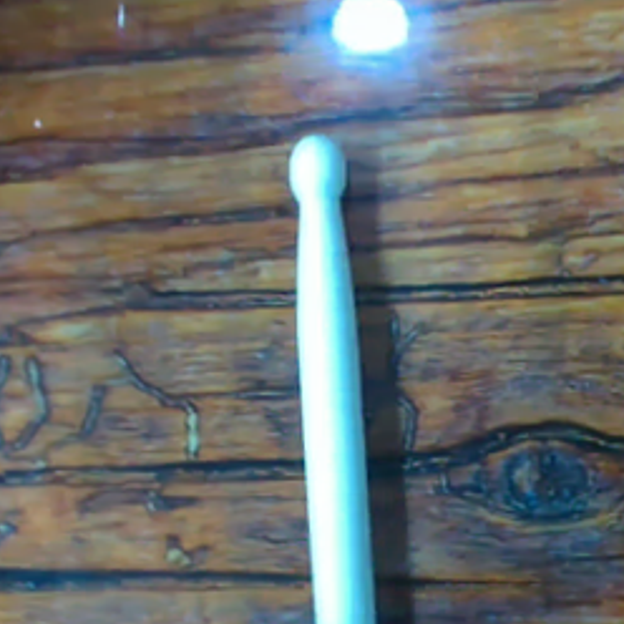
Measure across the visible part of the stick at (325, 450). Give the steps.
Actual size ≈ 1.5 cm
Edge pixels: (302, 452), (365, 448)
Apparent size = √((365 - 302)² + (452 - 448)²) = 63 px
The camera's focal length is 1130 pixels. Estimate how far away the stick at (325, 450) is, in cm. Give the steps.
Depth = focal length × actual size / apparent size = 1130 × 1.5 / 63 = 26.9 cm
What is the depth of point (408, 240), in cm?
29.0
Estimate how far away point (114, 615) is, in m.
0.29
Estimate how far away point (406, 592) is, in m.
0.28
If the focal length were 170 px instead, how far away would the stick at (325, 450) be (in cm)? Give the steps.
Depth = focal length × actual size / apparent size = 170 × 1.5 / 63 = 4.0 cm
